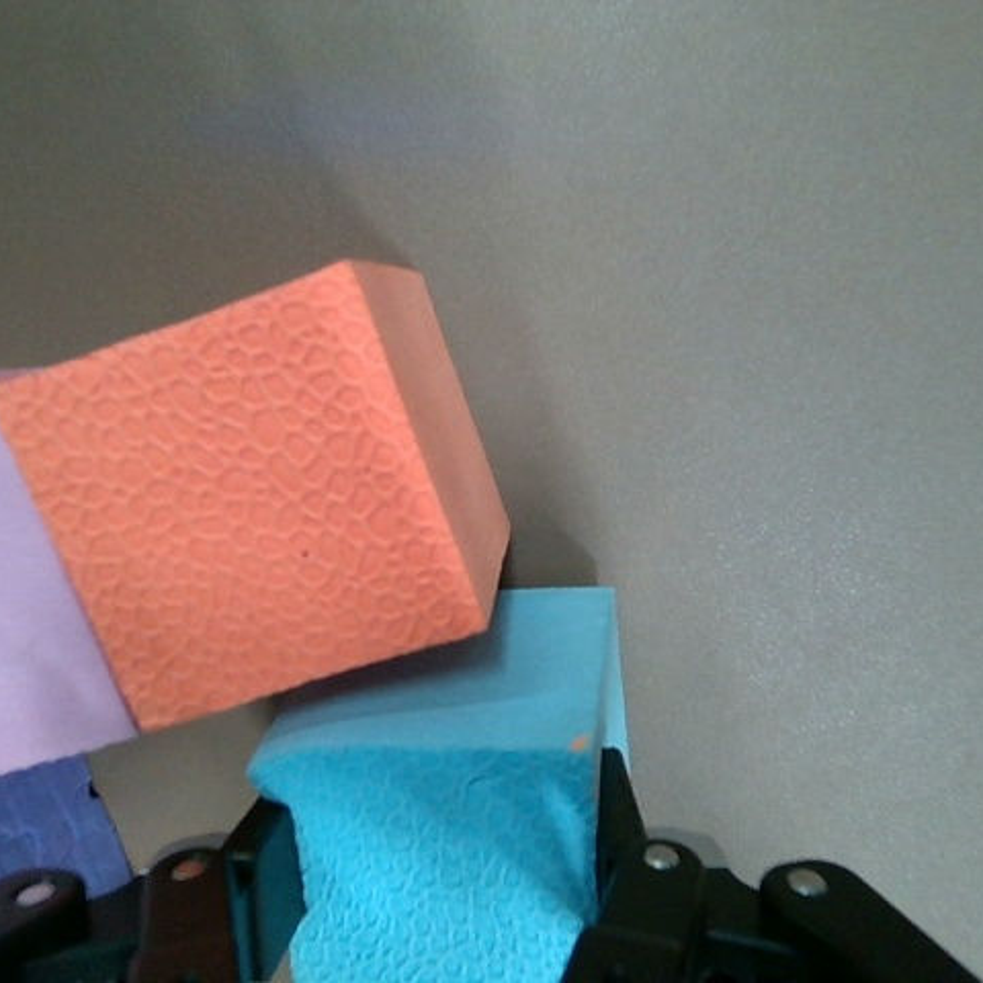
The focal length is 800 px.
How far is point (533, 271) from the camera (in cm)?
17.0
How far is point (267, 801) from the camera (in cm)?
13.4
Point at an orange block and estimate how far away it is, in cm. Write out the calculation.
Position in the image: (259, 476)
Edges: (199, 319), (323, 675)
Apparent size = sqrt((323 - 199)**2 + (675 - 319)**2) = 377 px
Real size ~ 5.7 cm
Distance = focal length * real size / apparent size = 800 * 5.7 / 377 = 12.1 cm
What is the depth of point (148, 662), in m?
0.125
